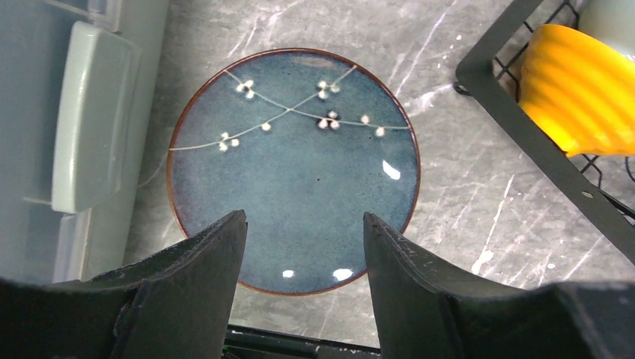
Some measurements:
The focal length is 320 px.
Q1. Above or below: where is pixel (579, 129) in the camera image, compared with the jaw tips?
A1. Pixel (579, 129) appears above the jaw tips in the camera image.

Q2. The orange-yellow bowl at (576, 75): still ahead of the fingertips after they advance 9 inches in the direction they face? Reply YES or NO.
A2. NO.

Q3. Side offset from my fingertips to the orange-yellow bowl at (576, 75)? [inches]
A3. My estimate is 6.8 inches to the right.

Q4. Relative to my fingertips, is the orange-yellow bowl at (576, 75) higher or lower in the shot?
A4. The orange-yellow bowl at (576, 75) is higher in the shot.

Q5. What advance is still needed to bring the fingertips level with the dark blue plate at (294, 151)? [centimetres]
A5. 12.0 centimetres more.

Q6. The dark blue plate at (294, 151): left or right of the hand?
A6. Left, no doubt.

